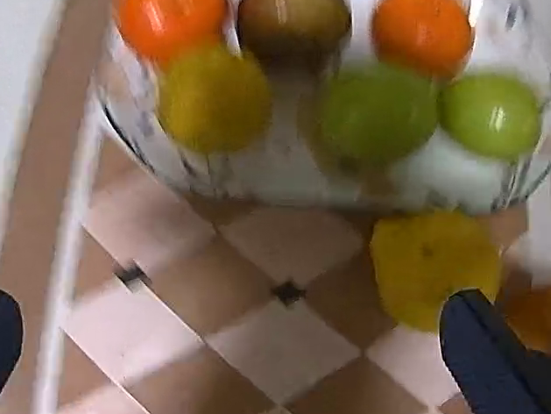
(1) After a quarter turn clockwise of the image, which of the lemon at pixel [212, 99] or the brown-green fruit at pixel [294, 16] lies closer to the right edge? Answer in JSON.
Solution: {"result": "the brown-green fruit"}
(2) In top-left-origin pixel coordinates, would checking whether the y of the brown-green fruit at pixel [294, 16] is below the y of the lemon numerically return true? Answer in JSON.
Solution: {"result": "yes"}
